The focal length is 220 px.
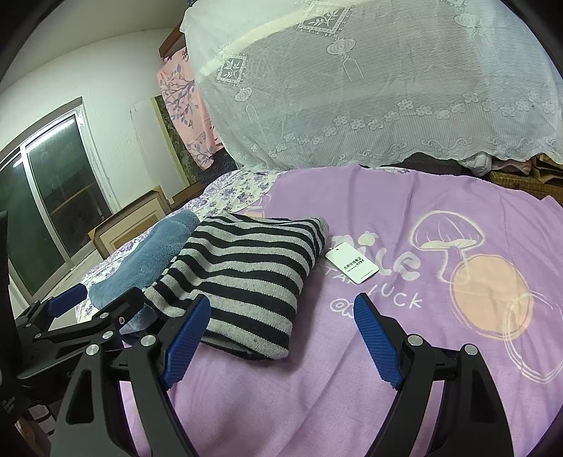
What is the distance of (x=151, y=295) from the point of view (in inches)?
8.58

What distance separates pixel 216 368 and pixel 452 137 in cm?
77.7

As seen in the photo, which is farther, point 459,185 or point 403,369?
point 459,185

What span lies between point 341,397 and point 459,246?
12.14 inches

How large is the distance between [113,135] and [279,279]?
65.26 inches

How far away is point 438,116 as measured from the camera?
437 mm

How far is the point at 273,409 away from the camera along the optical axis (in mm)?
174

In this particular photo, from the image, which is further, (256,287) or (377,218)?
(377,218)

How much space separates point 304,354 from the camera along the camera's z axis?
0.725 ft

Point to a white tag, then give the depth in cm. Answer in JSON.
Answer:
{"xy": [351, 264], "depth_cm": 32.3}

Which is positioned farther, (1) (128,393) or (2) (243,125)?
(2) (243,125)

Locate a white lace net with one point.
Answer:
(369,88)

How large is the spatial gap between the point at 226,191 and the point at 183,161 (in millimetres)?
951

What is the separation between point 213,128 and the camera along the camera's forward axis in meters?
1.119

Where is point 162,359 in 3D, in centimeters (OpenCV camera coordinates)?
(-4.5, 4.6, 6.3)

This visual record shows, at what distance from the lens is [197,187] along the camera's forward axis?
1645 mm

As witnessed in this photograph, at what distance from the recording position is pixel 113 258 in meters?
0.677

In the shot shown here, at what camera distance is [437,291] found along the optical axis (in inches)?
9.40

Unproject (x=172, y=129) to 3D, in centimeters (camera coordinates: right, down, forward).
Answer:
(-84.1, -82.9, 135.8)
